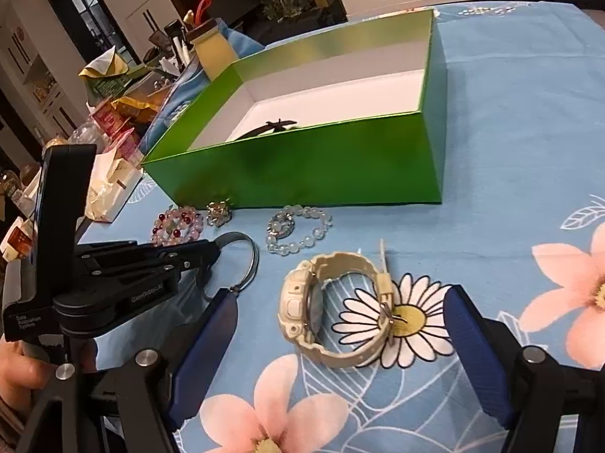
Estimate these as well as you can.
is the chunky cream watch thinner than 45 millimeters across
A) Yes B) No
B
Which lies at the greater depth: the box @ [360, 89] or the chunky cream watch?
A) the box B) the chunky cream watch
A
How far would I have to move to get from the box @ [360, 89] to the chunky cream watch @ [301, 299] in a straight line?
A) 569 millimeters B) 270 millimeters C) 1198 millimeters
B
